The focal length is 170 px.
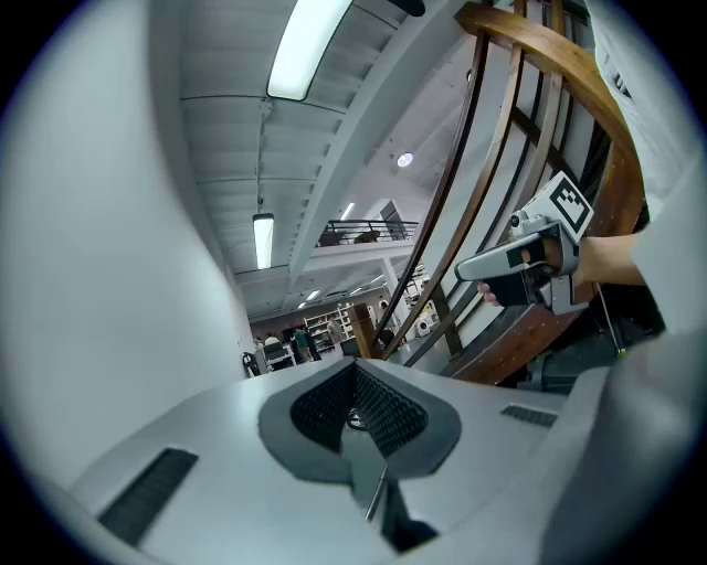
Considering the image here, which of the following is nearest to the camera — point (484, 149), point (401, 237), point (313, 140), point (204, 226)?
point (313, 140)

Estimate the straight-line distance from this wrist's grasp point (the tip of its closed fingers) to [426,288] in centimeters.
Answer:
89.7

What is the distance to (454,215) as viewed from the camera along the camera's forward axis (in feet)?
6.819

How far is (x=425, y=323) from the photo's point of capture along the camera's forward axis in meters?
4.090

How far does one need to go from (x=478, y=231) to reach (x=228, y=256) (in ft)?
11.798

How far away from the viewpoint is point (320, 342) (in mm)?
5425

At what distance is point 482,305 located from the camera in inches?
71.74

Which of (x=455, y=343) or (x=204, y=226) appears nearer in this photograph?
(x=204, y=226)

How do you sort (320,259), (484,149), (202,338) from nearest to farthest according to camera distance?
(202,338), (484,149), (320,259)

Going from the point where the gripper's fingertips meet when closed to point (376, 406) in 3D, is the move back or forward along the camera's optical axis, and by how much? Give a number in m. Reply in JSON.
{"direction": "back", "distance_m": 0.028}

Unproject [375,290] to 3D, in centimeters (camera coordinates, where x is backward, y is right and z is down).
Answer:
(-587.9, 76.7, 42.8)

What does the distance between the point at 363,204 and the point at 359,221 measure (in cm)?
55.0

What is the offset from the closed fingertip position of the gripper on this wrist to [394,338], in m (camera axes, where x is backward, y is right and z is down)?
(-1.128, 0.315, 0.412)

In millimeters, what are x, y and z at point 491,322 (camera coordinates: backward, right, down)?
(-1691, 1706, 548)

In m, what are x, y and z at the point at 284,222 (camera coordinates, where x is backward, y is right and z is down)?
(-2.085, -0.926, -0.760)

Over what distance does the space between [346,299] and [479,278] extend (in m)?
5.810

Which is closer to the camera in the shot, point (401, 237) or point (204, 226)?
point (204, 226)

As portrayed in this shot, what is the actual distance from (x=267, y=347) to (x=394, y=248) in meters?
5.436

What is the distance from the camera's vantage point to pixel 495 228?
61.23 inches

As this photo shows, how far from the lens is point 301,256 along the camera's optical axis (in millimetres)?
2801

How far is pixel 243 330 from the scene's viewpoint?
255.9cm

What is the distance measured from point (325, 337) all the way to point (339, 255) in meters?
3.026

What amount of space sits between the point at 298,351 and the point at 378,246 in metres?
4.467

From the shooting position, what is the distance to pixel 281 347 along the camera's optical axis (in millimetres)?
5467

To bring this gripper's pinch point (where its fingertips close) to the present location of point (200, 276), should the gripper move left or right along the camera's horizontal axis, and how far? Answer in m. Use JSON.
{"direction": "left", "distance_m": 1.211}

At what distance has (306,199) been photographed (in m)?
1.822

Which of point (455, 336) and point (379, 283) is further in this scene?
point (379, 283)
